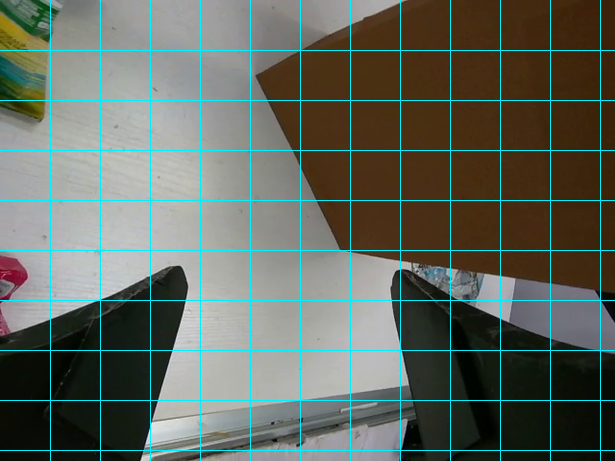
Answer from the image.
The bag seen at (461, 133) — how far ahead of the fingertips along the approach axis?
13.7 centimetres
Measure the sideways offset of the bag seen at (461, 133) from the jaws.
11.5 centimetres right
